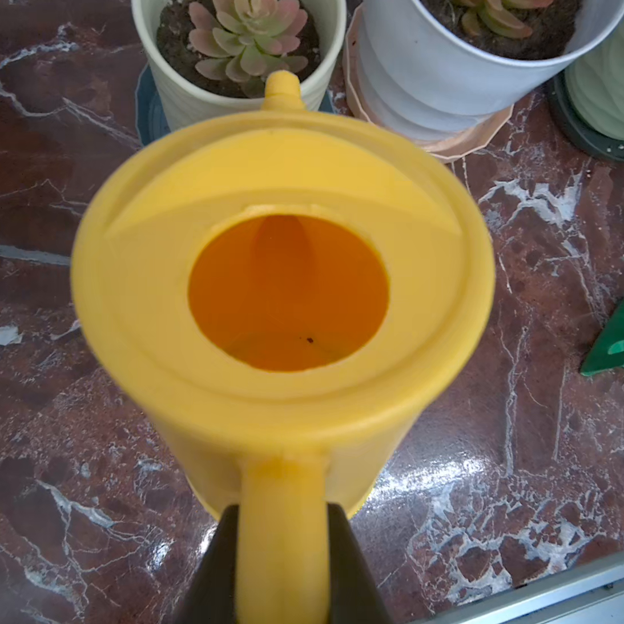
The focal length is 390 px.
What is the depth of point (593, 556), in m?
0.287
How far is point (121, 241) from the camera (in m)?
0.082
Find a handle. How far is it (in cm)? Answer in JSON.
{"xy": [282, 559], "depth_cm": 6.0}
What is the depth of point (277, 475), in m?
0.063
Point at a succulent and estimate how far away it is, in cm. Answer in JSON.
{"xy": [244, 39], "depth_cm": 19.6}
